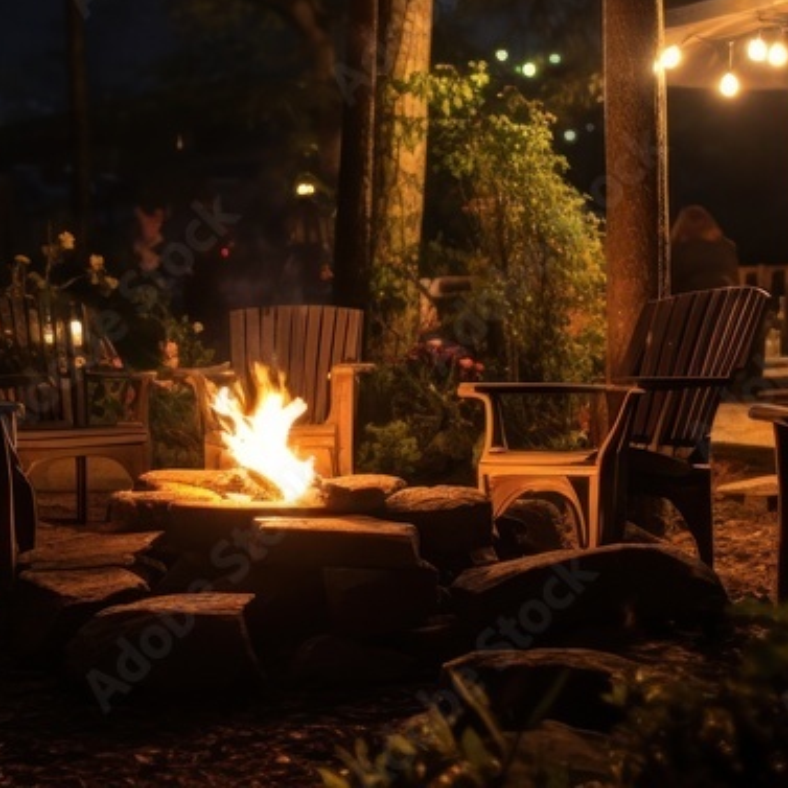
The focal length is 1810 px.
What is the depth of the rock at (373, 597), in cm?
484.8
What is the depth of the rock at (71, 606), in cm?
480.9
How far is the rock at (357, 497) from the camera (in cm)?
535.5
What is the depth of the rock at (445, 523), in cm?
539.1
